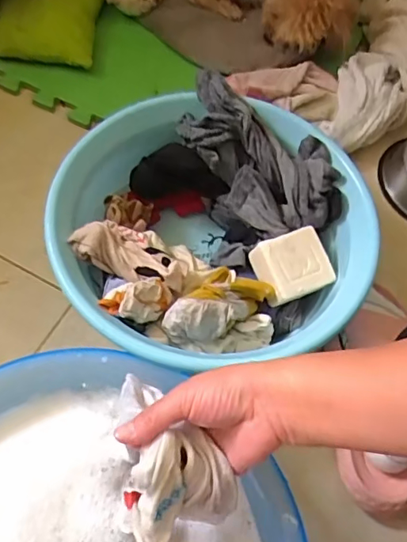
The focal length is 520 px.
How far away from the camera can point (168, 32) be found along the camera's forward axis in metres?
0.871

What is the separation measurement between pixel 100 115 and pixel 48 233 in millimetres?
320

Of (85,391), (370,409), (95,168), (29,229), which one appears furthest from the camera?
(29,229)

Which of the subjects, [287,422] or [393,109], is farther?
[393,109]

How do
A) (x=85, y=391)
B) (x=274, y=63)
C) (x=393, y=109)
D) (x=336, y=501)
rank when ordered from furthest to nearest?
(x=274, y=63) > (x=393, y=109) > (x=336, y=501) > (x=85, y=391)

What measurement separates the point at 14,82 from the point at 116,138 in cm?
29.3

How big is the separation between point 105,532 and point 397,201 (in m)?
0.582

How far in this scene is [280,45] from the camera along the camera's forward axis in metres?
0.817

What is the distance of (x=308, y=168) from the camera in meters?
0.608

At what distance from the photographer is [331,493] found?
56.4 cm

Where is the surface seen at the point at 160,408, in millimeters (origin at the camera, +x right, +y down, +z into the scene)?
(-30, 94, 358)

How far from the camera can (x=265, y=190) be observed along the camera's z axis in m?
0.631

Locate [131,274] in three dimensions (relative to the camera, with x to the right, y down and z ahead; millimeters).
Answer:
(-77, 4, 550)

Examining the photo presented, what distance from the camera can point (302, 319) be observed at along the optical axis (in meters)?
0.600

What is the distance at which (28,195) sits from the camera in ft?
2.312

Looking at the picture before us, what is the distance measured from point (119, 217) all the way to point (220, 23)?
43.9cm

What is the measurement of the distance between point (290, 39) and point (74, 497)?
27.12 inches

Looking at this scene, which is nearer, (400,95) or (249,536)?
(249,536)

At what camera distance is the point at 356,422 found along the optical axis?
1.080 feet

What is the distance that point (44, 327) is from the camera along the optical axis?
24.18 inches

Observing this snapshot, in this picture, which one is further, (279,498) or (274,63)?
(274,63)

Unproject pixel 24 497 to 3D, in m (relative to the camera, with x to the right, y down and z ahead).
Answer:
(-0.156, 0.198, 0.454)

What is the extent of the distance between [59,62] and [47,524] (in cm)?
64.3
